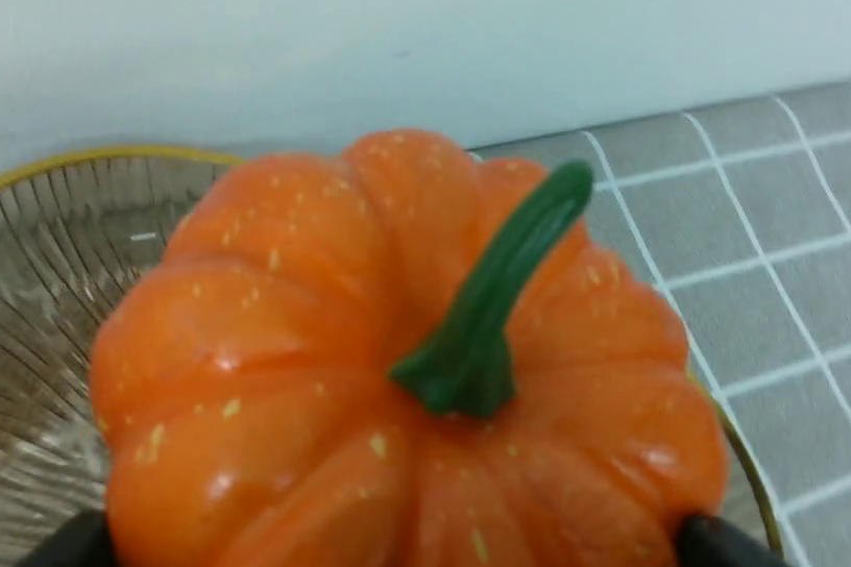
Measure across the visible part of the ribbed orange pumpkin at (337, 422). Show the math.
True span ≈ 7.3 cm
Opposite edges: (97, 422), (718, 422)
Apparent span = 718 − 97 = 621 px
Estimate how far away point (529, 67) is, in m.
0.298
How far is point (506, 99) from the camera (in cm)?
31.1
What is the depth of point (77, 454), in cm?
24.0
